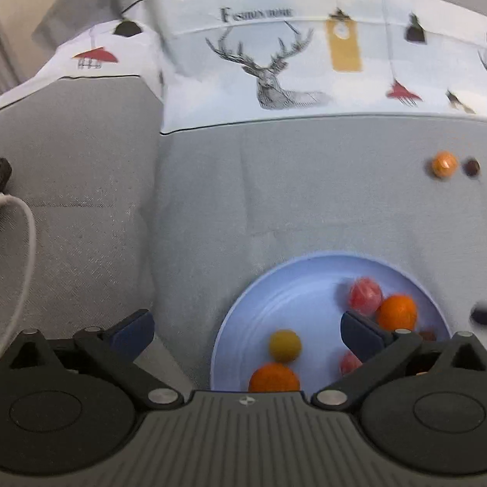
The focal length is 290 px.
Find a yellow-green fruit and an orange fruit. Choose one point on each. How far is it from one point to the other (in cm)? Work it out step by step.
Yellow-green fruit: pixel (284, 344), depth ≈ 21.2 cm
Orange fruit: pixel (273, 377), depth ≈ 18.3 cm
Difference in the image plane ≈ 1.8 cm
Depth difference = 21.2 - 18.3 = 2.9 cm
Straight-line distance = √(difference in the image plane² + depth difference²) = √(1.8² + 2.9²) = 3.4 cm
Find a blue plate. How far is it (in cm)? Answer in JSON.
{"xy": [301, 295], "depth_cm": 24.0}
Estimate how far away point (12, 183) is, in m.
0.15
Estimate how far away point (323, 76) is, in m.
0.45
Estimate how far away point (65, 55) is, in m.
0.28
